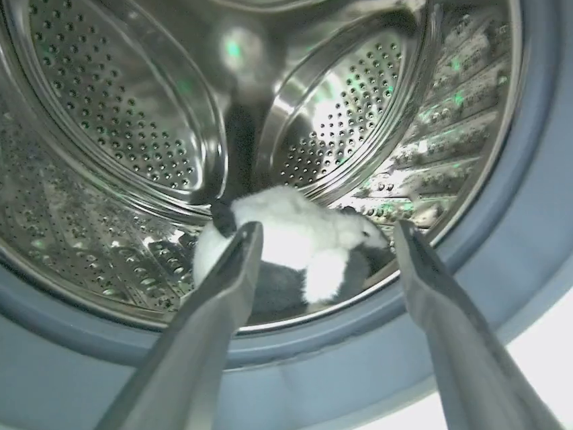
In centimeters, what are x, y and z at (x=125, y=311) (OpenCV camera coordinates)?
(-10.0, 6.0, 21.9)

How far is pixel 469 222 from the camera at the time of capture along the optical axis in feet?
0.764

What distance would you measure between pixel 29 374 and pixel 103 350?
0.127 feet

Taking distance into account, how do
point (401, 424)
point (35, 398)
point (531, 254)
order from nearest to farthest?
point (35, 398) < point (531, 254) < point (401, 424)

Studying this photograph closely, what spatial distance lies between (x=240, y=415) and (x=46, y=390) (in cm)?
10.3

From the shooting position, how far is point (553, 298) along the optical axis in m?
0.169

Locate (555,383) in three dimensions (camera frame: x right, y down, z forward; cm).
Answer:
(20.1, 12.8, 21.5)

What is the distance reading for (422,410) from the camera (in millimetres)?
218

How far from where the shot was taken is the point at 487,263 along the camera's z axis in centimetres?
21.2

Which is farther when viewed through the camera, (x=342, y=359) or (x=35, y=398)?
(x=342, y=359)

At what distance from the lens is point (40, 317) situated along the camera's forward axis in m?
0.172

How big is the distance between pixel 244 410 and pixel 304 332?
0.072m

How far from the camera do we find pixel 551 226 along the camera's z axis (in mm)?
174

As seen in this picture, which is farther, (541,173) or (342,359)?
(342,359)

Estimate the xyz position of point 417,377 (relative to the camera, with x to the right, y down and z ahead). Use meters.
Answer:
(0.085, 0.108, 0.205)

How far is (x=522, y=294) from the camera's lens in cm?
18.6

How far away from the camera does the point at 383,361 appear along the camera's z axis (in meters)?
0.226

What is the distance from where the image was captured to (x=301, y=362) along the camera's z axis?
0.803 feet

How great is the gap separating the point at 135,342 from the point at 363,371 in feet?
0.487

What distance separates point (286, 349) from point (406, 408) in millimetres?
96

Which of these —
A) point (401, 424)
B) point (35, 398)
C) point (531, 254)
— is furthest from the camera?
point (401, 424)

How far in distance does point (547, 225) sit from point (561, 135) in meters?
0.054
